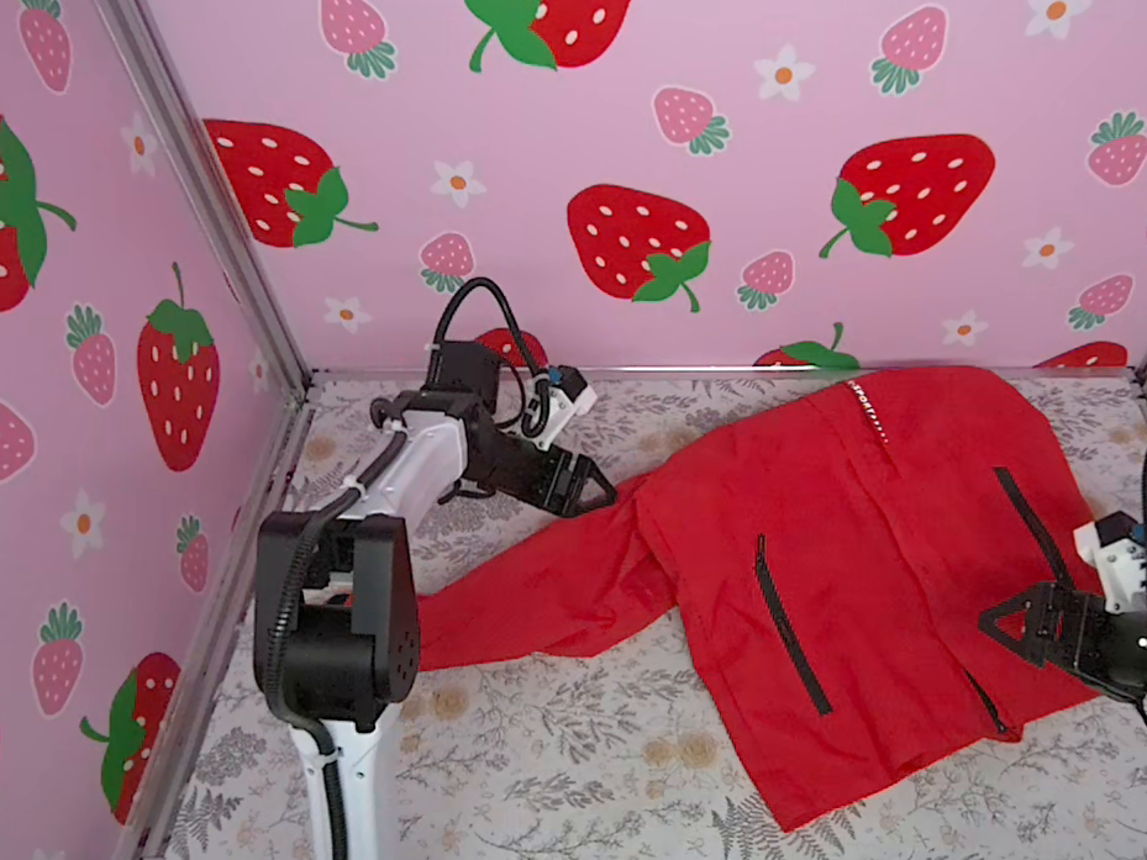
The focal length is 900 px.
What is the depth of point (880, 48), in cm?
93.4
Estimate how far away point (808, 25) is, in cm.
91.6
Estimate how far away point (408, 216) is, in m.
1.087
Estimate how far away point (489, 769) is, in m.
0.892
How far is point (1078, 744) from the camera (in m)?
0.900
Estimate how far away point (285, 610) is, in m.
0.577
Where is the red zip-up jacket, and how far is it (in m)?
(831, 562), 0.964 m
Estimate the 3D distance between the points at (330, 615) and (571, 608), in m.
0.398
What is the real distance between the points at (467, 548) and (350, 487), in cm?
45.5
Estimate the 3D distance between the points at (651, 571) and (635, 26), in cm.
56.0
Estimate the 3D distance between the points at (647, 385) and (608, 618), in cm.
39.2
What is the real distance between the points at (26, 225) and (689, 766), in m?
0.766
